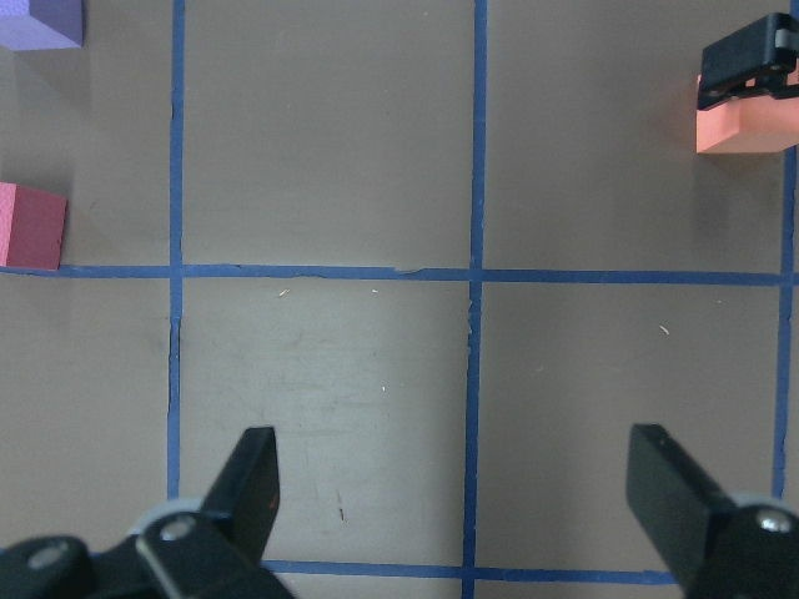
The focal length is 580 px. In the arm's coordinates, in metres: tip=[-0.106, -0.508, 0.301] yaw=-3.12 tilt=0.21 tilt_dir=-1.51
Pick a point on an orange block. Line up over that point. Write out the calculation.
Orange block: pixel (750, 125)
Where the gripper would land: (437, 346)
Gap right in the image ≈ 0.210 m
Gap up in the image ≈ 0.149 m
Image right, in the arm's axes = (cos(yaw), sin(yaw)) = (cos(-3.12), sin(-3.12)) = (-1.000, -0.022)
Image up, in the arm's axes = (-sin(yaw), cos(yaw)) = (0.022, -1.000)
Move = gap right × image right + gap up × image up = 0.210 × (-1.000, -0.022) + 0.149 × (0.022, -1.000) = (-0.207, -0.154) m
Goal = tip + move = (-0.106, -0.508) + (-0.207, -0.154) = (-0.313, -0.662) m
Distance to move = √((-0.207)² + (-0.154)²) = 0.258 m
Lined up to begin with (within 0.02 m)? 0.258 ≥ 0.02, so no
